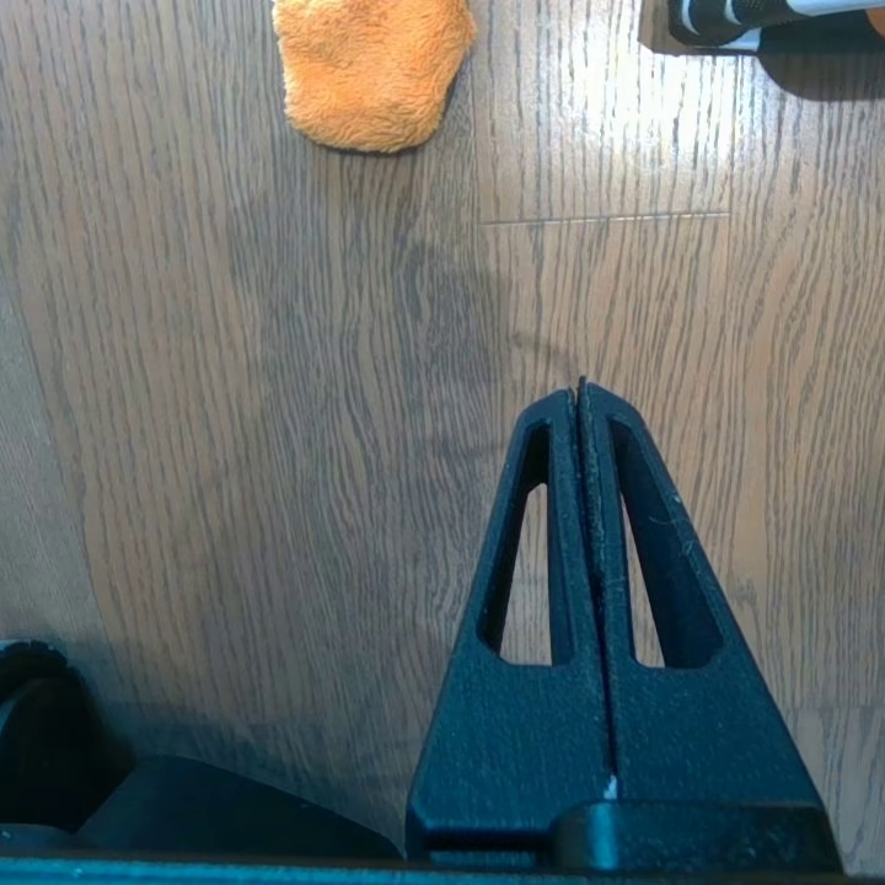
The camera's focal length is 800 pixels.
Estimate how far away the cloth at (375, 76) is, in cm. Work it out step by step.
Physical size: about 8.1 cm
Edges: (283, 76), (455, 76)
Size in pixels = 455 - 283 = 172 px
Depth = focal length * physical size / size in pixels = 800 * 8.1 / 172 = 37.7 cm
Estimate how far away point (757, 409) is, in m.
0.45
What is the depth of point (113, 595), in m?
0.49
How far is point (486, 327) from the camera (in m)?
0.43
